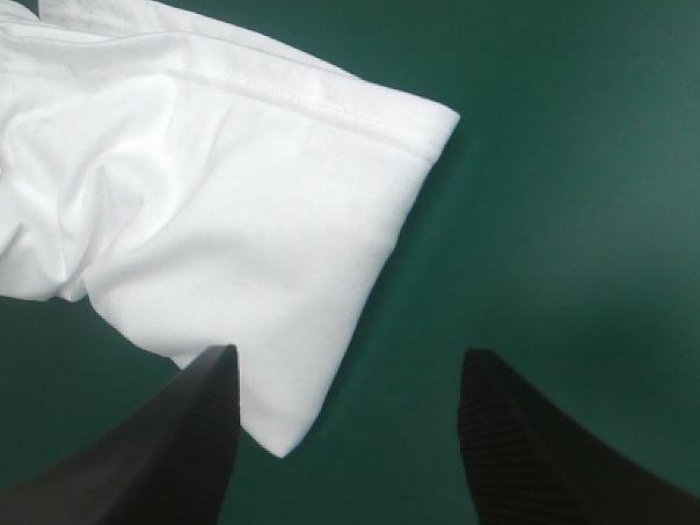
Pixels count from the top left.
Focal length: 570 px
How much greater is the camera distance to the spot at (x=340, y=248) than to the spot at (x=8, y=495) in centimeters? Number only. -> 16.4
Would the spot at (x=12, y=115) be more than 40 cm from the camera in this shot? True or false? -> false
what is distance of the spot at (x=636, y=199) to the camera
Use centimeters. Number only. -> 19.6
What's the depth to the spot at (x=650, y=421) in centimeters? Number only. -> 18.9
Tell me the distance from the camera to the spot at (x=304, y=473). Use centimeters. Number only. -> 24.7
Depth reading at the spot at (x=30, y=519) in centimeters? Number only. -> 6.2
